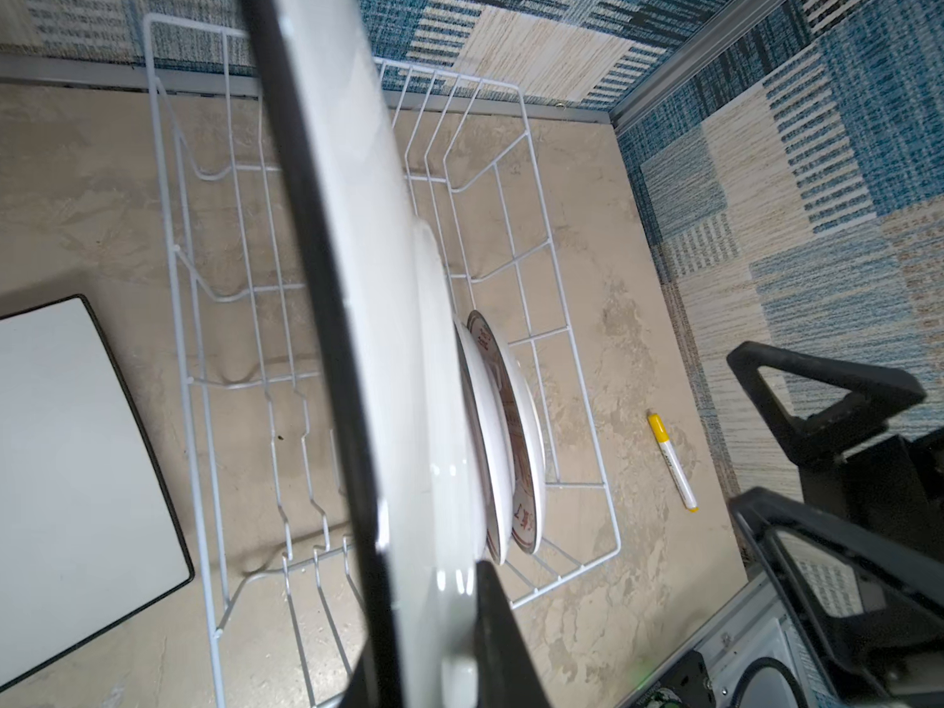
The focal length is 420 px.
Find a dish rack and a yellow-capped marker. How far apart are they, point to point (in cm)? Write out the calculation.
Dish rack: at (306, 581), depth ≈ 37.1 cm
Yellow-capped marker: at (652, 417), depth ≈ 59.5 cm
Offset in the image plane ≈ 42.8 cm
Depth offset = 59.5 - 37.1 = 22.4 cm
Distance = √(offset in the image plane² + depth offset²) = √(42.8² + 22.4²) = 48.3 cm
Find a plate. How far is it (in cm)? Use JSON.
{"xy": [527, 445], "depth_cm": 28.1}
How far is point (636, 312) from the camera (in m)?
0.634
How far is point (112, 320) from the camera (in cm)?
34.5
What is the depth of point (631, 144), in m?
0.741
